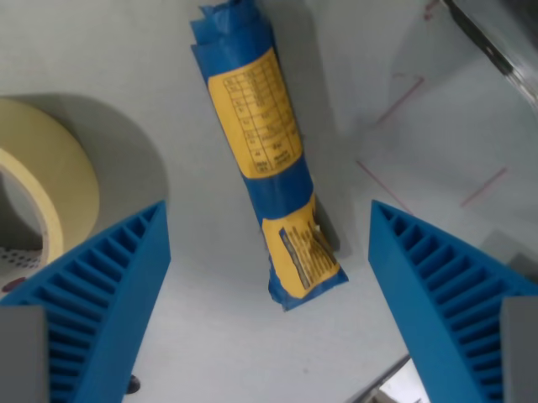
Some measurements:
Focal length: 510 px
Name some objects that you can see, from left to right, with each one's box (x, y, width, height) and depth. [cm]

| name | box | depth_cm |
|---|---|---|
| masking tape roll | [0, 99, 99, 170] | 22.7 |
| blue and yellow packet | [192, 0, 156, 311] | 20.5 |

